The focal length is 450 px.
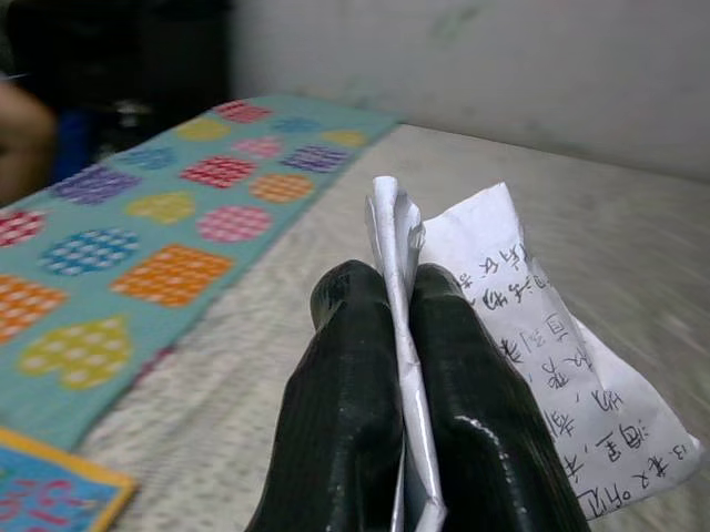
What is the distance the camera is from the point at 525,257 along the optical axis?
11.9 cm

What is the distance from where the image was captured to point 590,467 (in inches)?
3.91

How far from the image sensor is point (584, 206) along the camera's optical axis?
3.139 ft

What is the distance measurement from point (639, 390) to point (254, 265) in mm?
648

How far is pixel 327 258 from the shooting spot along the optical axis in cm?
73.8

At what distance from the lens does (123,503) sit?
404mm

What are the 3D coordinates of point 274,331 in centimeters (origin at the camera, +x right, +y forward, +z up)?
(-10.5, 59.4, -8.9)

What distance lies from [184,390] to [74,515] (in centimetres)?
14.8

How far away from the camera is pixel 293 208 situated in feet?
2.852

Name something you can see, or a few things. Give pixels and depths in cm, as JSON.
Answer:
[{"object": "paper", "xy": [523, 354], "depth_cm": 11.0}]

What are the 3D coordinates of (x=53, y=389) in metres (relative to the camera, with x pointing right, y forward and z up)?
(-0.331, 0.496, -0.138)

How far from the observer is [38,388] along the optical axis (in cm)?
49.6

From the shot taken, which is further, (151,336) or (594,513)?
(151,336)

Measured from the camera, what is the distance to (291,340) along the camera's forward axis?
0.582 meters

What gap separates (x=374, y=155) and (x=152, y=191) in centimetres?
51.1

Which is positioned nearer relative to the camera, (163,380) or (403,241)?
(403,241)

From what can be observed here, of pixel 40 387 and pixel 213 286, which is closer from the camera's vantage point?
pixel 40 387

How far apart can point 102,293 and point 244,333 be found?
22.4 centimetres
